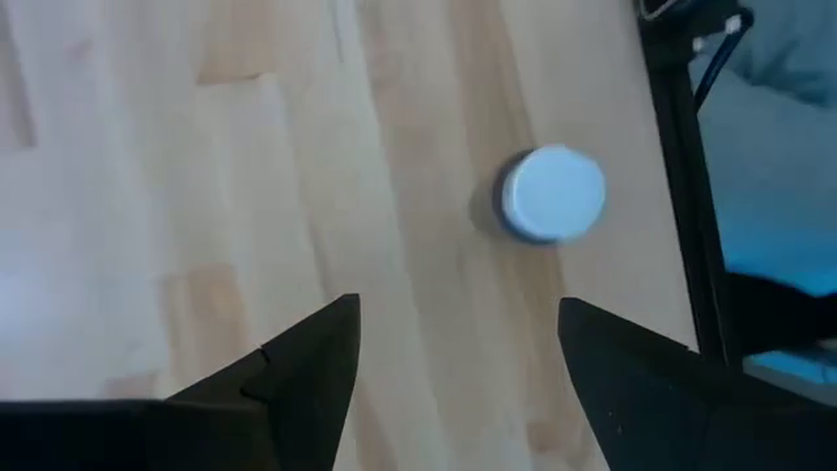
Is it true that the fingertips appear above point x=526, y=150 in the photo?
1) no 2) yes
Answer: 1
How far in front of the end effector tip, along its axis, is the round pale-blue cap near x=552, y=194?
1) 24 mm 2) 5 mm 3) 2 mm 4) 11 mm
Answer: 1
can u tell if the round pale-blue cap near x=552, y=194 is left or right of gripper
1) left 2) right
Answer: 2
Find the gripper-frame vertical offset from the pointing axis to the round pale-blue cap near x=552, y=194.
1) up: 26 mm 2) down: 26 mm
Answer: 1
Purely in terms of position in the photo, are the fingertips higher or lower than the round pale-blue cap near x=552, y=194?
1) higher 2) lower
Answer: 2
